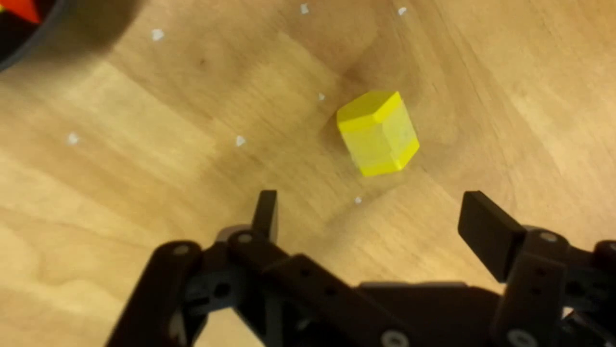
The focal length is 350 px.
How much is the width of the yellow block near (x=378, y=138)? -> Around 4.0 centimeters.
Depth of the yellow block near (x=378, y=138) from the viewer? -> Around 19.8 centimeters.
